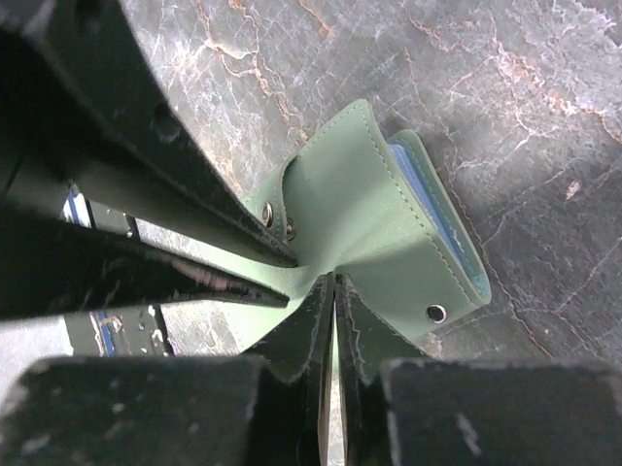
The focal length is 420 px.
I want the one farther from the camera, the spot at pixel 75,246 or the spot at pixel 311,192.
the spot at pixel 311,192
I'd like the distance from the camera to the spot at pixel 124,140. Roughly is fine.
9 cm
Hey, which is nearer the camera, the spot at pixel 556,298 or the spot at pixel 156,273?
the spot at pixel 156,273
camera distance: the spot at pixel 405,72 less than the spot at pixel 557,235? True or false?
false
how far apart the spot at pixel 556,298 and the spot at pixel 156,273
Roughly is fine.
12 cm
